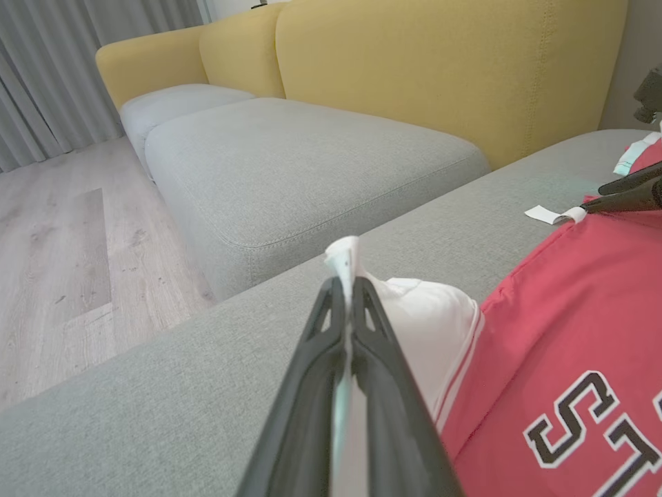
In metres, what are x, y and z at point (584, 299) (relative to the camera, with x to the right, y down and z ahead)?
(0.185, 0.037, 0.232)

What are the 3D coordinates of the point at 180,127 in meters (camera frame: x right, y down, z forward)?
(-0.473, -0.381, 1.090)

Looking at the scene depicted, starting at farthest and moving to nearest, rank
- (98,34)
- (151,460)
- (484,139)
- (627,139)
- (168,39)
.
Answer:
(98,34) → (168,39) → (484,139) → (627,139) → (151,460)

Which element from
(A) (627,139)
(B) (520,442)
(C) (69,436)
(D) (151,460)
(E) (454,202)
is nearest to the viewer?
(B) (520,442)

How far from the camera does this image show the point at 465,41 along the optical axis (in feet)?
2.180

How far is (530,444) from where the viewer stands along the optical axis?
165 millimetres

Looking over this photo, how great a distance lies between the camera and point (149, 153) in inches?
45.01

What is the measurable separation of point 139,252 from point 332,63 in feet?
3.011

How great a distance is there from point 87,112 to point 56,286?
2.344 metres

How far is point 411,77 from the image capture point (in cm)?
82.2

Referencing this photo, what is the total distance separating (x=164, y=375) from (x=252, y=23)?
1625 millimetres

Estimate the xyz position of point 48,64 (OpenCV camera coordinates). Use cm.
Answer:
(-211.4, -137.9, 256.6)

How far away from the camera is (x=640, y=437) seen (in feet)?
0.513

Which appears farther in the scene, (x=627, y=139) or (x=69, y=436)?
(x=627, y=139)

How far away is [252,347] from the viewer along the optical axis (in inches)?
10.56

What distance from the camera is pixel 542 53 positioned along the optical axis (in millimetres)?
573

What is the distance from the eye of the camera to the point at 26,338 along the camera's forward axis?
3.020 feet

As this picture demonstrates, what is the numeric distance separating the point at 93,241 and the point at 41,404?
1289 millimetres

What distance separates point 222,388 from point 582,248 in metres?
0.312

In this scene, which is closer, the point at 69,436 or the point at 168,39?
the point at 69,436

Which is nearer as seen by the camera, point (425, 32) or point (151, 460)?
point (151, 460)

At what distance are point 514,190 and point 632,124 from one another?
575 mm

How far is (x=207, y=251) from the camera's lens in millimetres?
585
